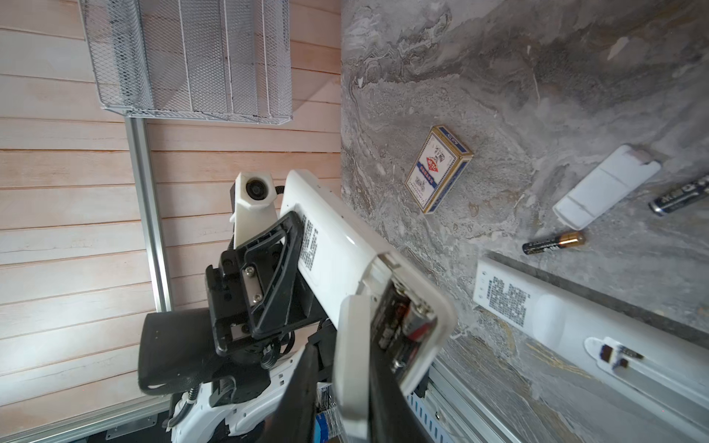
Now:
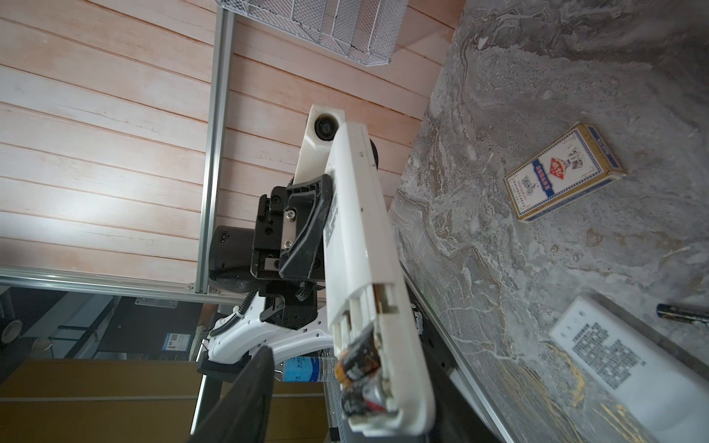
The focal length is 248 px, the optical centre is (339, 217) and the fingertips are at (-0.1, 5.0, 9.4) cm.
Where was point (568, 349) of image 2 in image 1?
[487, 307]
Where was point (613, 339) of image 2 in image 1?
[507, 285]
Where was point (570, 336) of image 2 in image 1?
[484, 295]
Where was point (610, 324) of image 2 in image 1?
[502, 273]
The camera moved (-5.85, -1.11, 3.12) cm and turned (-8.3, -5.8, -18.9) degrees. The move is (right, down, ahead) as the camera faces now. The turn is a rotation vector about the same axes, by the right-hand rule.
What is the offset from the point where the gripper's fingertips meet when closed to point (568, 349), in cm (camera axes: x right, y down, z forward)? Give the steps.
Match in image 1: (487, 307)
Lens distortion: small
Without the rotation = (487, 307) rotated by (8.3, 5.8, 18.9) degrees = (481, 319)
Parallax in x = 481 - 568 = -87 px
Pixels from centre = 481 - 339 = 142 px
Depth = (focal length * move right - pixels from centre * move ahead) / parallax = (248 * (-5.85) - 142 * 3.12) / (-87) = (-1450.8 - 443.04) / (-87) = -1893.84 / (-87) = 21.8 cm
Right of the camera ~ 20.3 cm
Down from the camera ~ 10.8 cm
Offset = (right, down, depth) - fingertips = (20.3, 10.8, 21.8) - (-0.1, 5.0, 9.4) = (20.4, 5.8, 12.4) cm
Would the fingertips close on that exact spot? no
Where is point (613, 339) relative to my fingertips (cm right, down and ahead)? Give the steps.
Match in image 1: (507, 285)
Lens distortion: small
Without the rotation = (507, 285) rotated by (8.3, 5.8, 18.9) degrees = (510, 307)
Parallax in x = 510 - 613 = -103 px
Pixels from centre = 510 - 339 = 171 px
Depth = (focal length * move right - pixels from centre * move ahead) / parallax = (248 * (-5.85) - 171 * 3.12) / (-103) = (-1450.8 - 533.52) / (-103) = -1984.32 / (-103) = 19.3 cm
Right of the camera ~ 21.4 cm
Down from the camera ~ 8.8 cm
Offset = (right, down, depth) - fingertips = (21.4, 8.8, 19.3) - (-0.1, 5.0, 9.4) = (21.5, 3.8, 9.9) cm
Would the fingertips close on that exact spot? no
